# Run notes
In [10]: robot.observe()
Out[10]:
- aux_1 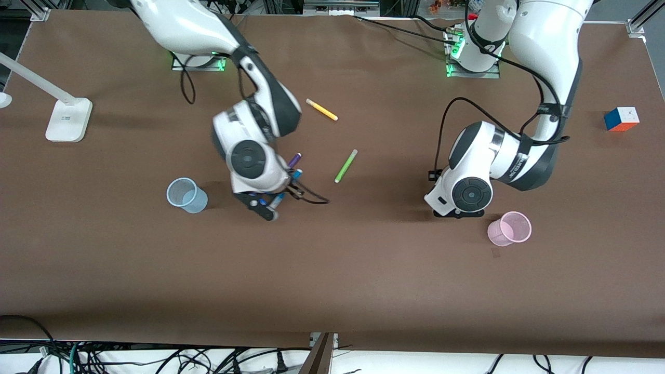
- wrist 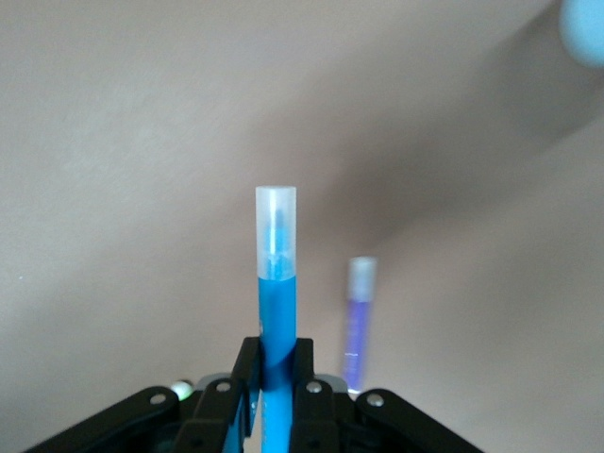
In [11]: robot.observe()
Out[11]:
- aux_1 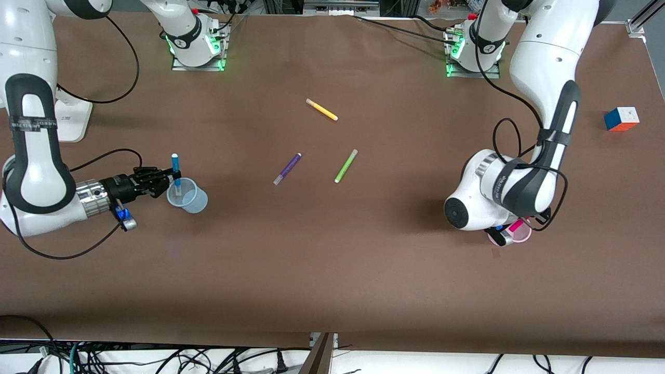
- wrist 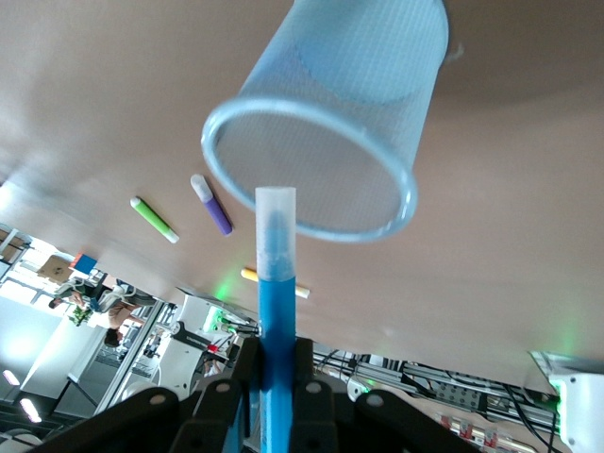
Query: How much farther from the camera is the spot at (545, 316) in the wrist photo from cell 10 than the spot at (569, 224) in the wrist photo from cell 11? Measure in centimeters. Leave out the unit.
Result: 7.7
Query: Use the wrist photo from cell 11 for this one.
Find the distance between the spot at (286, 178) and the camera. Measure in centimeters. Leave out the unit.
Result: 18.8
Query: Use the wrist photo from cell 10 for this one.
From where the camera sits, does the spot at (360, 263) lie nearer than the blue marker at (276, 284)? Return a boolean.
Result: False
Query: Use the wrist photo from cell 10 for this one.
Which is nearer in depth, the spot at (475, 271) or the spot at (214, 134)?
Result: spot at (214, 134)
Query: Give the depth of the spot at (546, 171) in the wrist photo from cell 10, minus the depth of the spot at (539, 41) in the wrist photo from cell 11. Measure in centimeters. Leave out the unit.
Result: 13.0
